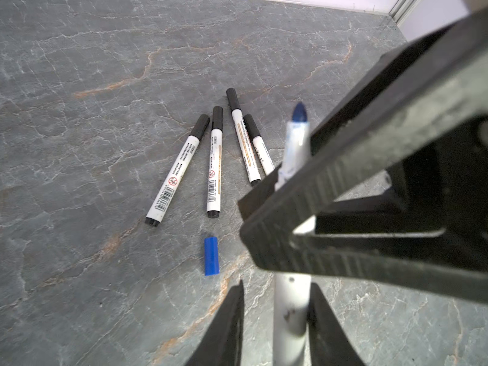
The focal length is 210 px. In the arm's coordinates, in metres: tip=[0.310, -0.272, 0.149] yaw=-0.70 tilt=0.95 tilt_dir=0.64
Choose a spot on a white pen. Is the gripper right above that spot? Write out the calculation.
White pen: pixel (249, 121)
Where the gripper would land: (268, 299)
Error right in the picture ≈ 0.010 m (measured parallel to the ground, though from here the point appears left of the landing spot)
Error up in the picture ≈ 0.193 m
Picture right, in the arm's axes = (cos(yaw), sin(yaw)) = (cos(-0.70), sin(-0.70)) = (0.765, -0.644)
Picture up, in the arm's axes = (-sin(yaw), cos(yaw)) = (0.644, 0.765)
Move = error right × picture right + error up × picture up = 0.010 × (0.765, -0.644) + 0.193 × (0.644, 0.765) = (0.132, 0.141) m
New position = tip + move = (0.310, -0.272) + (0.132, 0.141) = (0.442, -0.131) m
Distance to move = √(0.132² + 0.141²) = 0.193 m
Lined up (within 0.02 m)? 0.193 ≥ 0.02, so no
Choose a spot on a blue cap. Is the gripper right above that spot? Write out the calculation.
Blue cap: pixel (210, 243)
Where the gripper would land: (268, 299)
Error right in the picture ≈ -0.023 m
Error up in the picture ≈ 0.042 m
Picture right, in the arm's axes = (cos(yaw), sin(yaw)) = (cos(-0.70), sin(-0.70)) = (0.765, -0.644)
Picture up, in the arm's axes = (-sin(yaw), cos(yaw)) = (0.644, 0.765)
Move = error right × picture right + error up × picture up = -0.023 × (0.765, -0.644) + 0.042 × (0.644, 0.765) = (0.009, 0.047) m
New position = tip + move = (0.310, -0.272) + (0.009, 0.047) = (0.319, -0.225) m
Distance to move = √(0.009² + 0.047²) = 0.048 m
Lined up (within 0.02 m)? 0.048 ≥ 0.02, so no
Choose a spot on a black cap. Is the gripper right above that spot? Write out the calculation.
Black cap: pixel (202, 122)
Where the gripper would land: (268, 299)
Error right in the picture ≈ -0.048 m
Error up in the picture ≈ 0.177 m
Picture right, in the arm's axes = (cos(yaw), sin(yaw)) = (cos(-0.70), sin(-0.70)) = (0.765, -0.644)
Picture up, in the arm's axes = (-sin(yaw), cos(yaw)) = (0.644, 0.765)
Move = error right × picture right + error up × picture up = -0.048 × (0.765, -0.644) + 0.177 × (0.644, 0.765) = (0.077, 0.166) m
New position = tip + move = (0.310, -0.272) + (0.077, 0.166) = (0.387, -0.106) m
Distance to move = √(0.077² + 0.166²) = 0.183 m
Lined up (within 0.02 m)? 0.183 ≥ 0.02, so no
